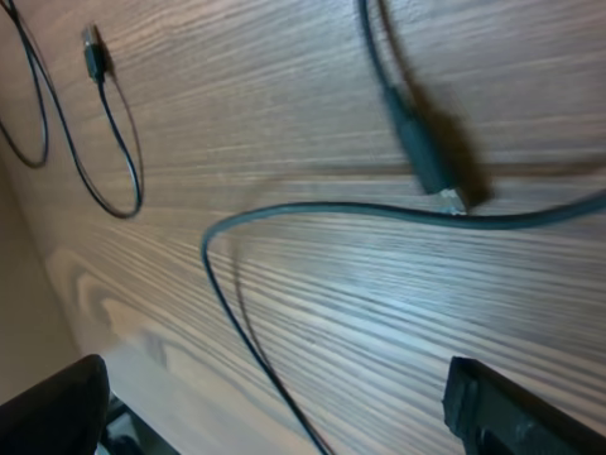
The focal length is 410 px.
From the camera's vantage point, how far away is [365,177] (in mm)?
160

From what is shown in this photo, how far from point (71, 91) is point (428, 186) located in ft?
0.965

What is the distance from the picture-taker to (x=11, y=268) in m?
0.563

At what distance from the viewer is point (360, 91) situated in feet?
0.486

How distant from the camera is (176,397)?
0.398 metres

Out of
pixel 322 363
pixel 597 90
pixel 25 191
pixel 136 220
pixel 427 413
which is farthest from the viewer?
pixel 25 191

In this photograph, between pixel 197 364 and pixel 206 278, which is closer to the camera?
pixel 206 278

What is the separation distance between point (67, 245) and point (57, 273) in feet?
0.357

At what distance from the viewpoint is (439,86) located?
0.426ft

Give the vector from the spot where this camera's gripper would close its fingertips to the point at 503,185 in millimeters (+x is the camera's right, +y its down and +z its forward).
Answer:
(66, -48, 34)

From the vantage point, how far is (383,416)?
204 mm

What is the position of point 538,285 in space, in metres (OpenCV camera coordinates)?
(0.074, 0.018, 0.132)

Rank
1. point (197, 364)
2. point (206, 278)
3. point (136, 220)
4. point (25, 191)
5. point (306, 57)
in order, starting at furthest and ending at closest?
point (25, 191)
point (197, 364)
point (136, 220)
point (206, 278)
point (306, 57)

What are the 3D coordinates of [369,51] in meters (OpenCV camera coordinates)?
(0.022, -0.060, 0.140)

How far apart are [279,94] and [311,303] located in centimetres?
10.3

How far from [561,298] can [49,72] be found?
0.375 m

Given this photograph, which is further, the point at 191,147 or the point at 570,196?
the point at 191,147

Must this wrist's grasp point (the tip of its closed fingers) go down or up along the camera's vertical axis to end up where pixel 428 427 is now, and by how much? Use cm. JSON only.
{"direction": "down", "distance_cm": 5.6}

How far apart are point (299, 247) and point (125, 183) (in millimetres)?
171

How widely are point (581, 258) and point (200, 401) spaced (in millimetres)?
328

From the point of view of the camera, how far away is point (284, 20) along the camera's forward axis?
0.158m

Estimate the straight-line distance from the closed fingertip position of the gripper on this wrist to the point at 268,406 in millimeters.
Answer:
205

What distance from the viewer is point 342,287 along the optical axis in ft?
0.622

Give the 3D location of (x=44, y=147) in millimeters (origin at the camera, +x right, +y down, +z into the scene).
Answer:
(-256, -79, 390)

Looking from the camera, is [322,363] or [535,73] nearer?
[535,73]

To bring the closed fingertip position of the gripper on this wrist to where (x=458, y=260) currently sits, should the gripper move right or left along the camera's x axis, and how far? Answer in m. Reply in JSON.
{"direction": "right", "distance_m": 0.060}

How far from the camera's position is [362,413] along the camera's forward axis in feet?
0.702
